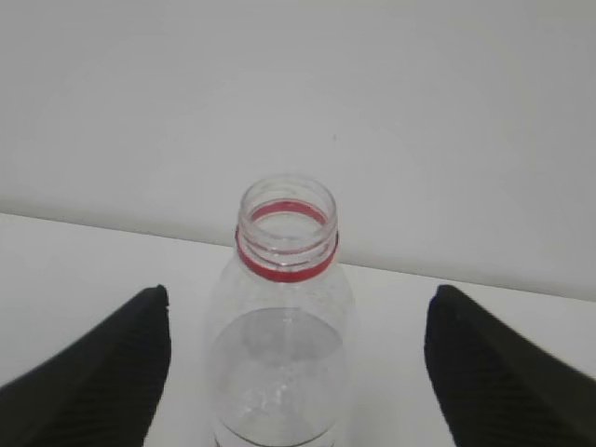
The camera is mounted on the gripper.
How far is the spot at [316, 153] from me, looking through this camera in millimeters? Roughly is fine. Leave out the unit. 357
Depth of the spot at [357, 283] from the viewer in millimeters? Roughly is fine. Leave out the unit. 401
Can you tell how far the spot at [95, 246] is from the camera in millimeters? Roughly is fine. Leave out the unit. 416
